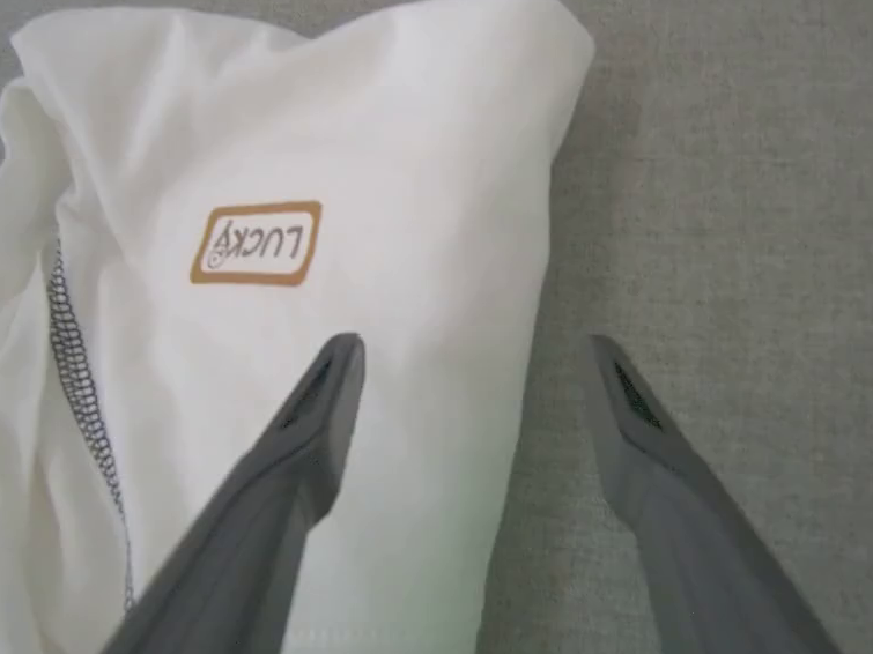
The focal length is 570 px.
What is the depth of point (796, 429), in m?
0.141
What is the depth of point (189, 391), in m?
0.150
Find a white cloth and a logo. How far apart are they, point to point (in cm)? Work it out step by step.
White cloth: at (384, 151), depth: about 14.1 cm
Logo: at (256, 243), depth: about 15.0 cm
Difference across the image: about 4.1 cm
Depth difference = 15.0 - 14.1 = 0.9 cm
Straight-line distance = sqrt(difference across the image^2 + depth difference^2) = sqrt(4.1^2 + 0.9^2) = 4.2 cm
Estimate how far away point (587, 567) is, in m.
0.144
